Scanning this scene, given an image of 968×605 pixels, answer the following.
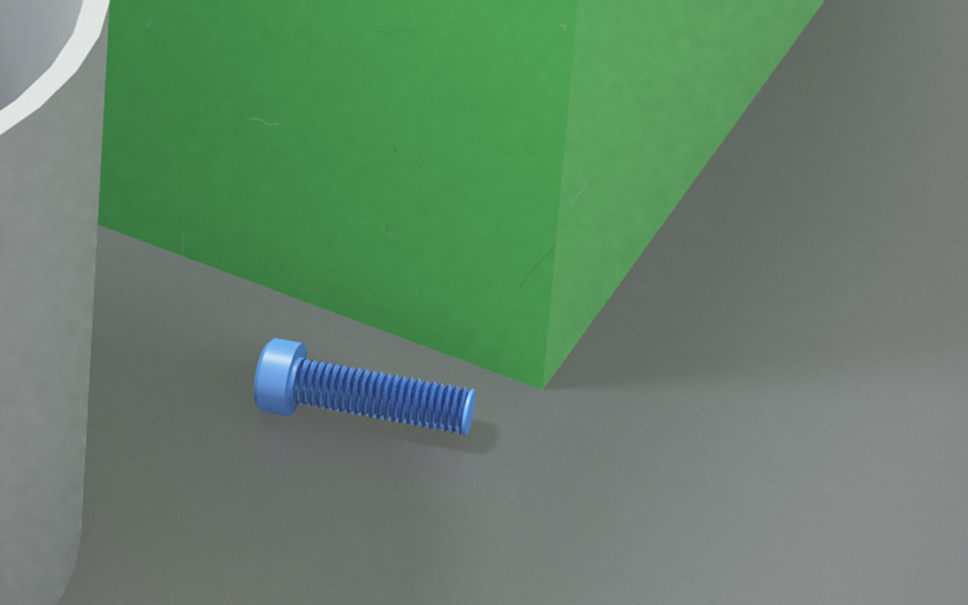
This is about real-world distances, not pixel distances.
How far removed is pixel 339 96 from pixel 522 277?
42mm

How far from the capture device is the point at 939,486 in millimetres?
265

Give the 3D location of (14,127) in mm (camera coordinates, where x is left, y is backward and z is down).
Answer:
(49, -170, -18)

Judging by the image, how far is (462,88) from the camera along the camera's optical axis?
25.0cm

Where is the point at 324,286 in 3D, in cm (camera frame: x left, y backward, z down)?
(2.9, -29.0, -0.3)

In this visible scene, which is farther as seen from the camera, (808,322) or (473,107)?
(808,322)

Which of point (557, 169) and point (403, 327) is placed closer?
point (557, 169)

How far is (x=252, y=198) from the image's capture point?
28.5 cm

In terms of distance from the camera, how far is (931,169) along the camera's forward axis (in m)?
0.337

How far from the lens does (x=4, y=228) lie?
0.178m

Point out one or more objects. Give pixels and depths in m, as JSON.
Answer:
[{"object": "bolt", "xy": [355, 391], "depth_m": 0.264}]

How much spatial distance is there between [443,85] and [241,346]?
0.064 meters

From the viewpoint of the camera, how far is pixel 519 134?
25.0 cm

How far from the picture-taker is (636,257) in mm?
308

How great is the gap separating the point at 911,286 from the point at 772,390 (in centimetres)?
4.3

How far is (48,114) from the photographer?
0.176 metres

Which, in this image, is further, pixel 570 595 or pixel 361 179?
pixel 361 179
